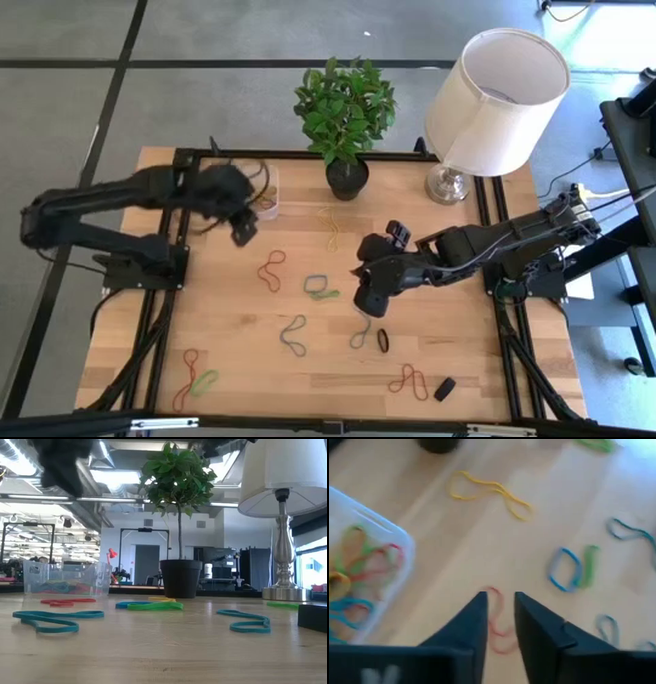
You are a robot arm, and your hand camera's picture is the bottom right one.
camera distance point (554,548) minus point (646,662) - 32.2 cm.
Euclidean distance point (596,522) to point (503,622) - 23.2 cm.
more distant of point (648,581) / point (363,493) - Point (648,581).
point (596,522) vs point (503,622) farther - Point (596,522).
